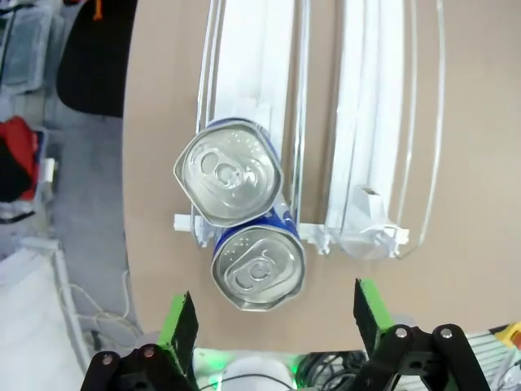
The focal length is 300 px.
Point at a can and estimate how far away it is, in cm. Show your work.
Pixel: (229, 171)
Edges: (208, 127), (250, 219)
Apparent size = sqrt((250 - 208)**2 + (219 - 127)**2) = 101 px
Actual size ~ 4.9 cm
Depth = focal length * actual size / apparent size = 300 * 4.9 / 101 = 14.6 cm
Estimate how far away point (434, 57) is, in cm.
25.5
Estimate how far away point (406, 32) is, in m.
0.249
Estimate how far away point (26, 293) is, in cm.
101.9
